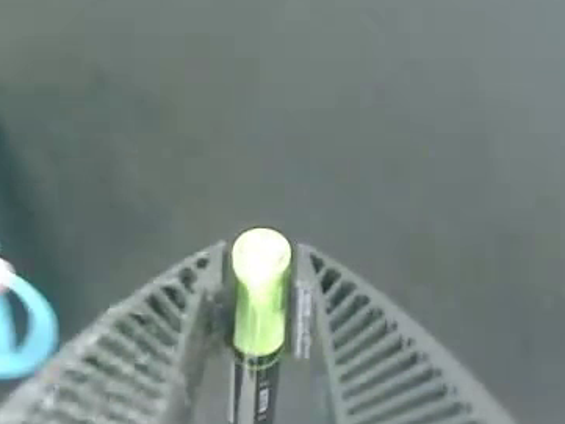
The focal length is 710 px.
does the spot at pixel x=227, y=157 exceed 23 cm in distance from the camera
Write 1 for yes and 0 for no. 1
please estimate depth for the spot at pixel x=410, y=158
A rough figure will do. Its depth is about 39 cm.
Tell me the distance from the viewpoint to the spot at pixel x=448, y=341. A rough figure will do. Somewhere near 35 cm.
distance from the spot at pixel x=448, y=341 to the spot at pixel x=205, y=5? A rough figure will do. Roughly 23 cm.
